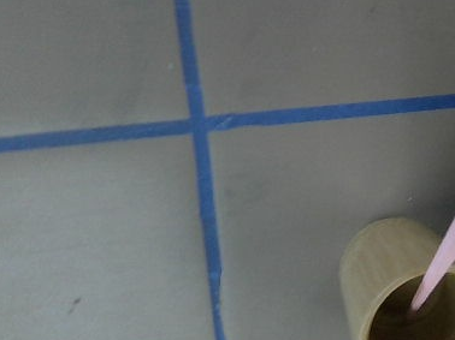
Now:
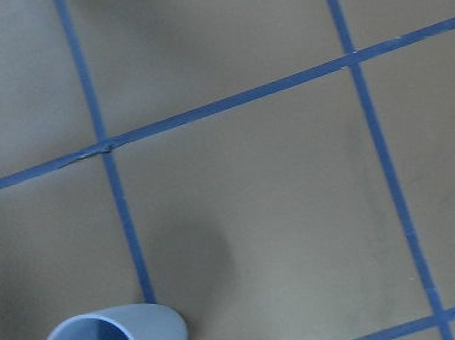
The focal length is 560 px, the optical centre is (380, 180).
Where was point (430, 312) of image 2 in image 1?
[186, 115]
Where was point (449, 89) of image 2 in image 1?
out of view
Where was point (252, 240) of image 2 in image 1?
out of view
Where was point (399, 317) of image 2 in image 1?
[143, 113]
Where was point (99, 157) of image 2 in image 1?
out of view
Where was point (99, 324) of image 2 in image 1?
out of view
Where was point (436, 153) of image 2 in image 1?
out of view
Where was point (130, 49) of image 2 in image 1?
out of view
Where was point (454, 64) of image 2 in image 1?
out of view
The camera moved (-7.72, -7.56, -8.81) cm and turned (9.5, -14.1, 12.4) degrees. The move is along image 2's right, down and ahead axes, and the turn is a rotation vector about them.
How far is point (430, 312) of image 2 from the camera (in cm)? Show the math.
Same point in image 1: (186, 115)
Lens distortion: small
With the camera's turn undone = (186, 115) rotated by (-9.5, 14.1, -12.4) degrees = (331, 235)
Parallax in x = 331 - 430 = -99 px
Pixels from centre = 331 - 380 = -49 px
Depth = (focal length * move right - pixels from centre * move ahead) / parallax = (560 * (-7.72) - (-49) * (-8.81)) / (-99) = (-4323.2 - 431.69) / (-99) = -4754.89 / (-99) = 48.0 cm
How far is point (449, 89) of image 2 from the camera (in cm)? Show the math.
Same point in image 1: out of view, so can't triangulate
Estimated depth ≈ 48.6 cm
